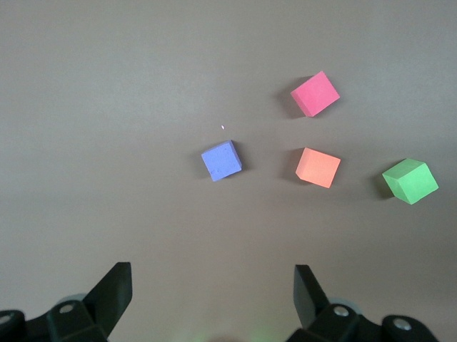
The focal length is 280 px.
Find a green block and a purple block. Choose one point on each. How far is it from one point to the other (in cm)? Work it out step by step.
Green block: at (410, 179), depth ≈ 52.4 cm
Purple block: at (221, 159), depth ≈ 53.8 cm
Offset across the image ≈ 36.2 cm
Depth offset = 53.8 - 52.4 = 1.4 cm
Straight-line distance = √(offset across the image² + depth offset²) = √(36.2² + 1.4²) = 36.2 cm
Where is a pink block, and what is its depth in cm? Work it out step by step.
Pixel: (316, 94)
Opposite edges: (299, 105), (331, 84)
Size in the image = √((331 - 299)² + (105 - 84)²) = 38 px
True size ≈ 6.7 cm
Distance = focal length × true size / size in the image = 280 × 6.7 / 38 = 49.4 cm
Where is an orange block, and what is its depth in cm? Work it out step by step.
Pixel: (318, 167)
Opposite edges: (299, 162), (334, 173)
Size in the image = √((334 - 299)² + (173 - 162)²) = 37 px
True size ≈ 6.9 cm
Distance = focal length × true size / size in the image = 280 × 6.9 / 37 = 52.2 cm
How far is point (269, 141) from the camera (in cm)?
58.6
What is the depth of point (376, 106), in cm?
55.9
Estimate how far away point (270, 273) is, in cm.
64.5
